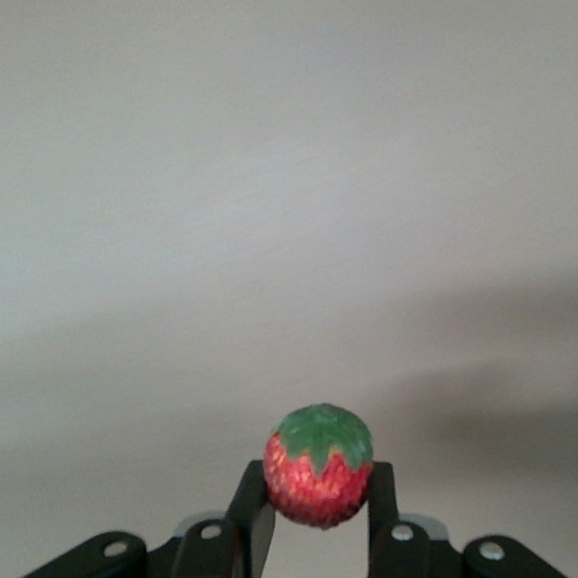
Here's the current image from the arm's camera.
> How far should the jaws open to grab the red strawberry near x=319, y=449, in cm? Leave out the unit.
2.9
